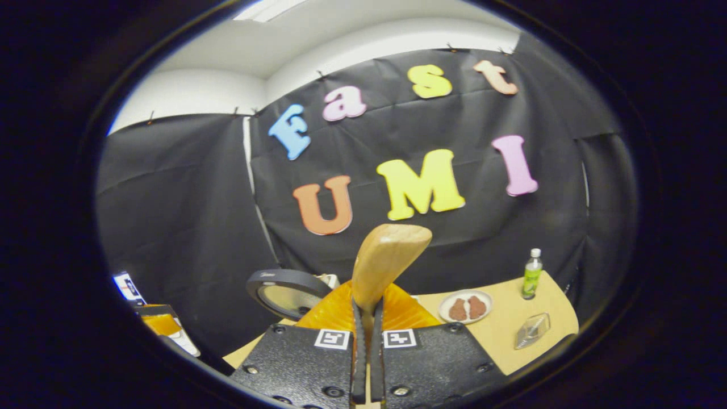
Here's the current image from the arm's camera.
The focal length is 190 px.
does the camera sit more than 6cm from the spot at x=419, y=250 Yes
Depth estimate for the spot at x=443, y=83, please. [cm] Roughly 64.0cm
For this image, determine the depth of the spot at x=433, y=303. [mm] Roughly 597mm
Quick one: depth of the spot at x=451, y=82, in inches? Roughly 24.7in
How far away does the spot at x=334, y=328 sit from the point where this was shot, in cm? Roughly 7.4cm
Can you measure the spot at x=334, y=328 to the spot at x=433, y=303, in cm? Roughly 69.9cm
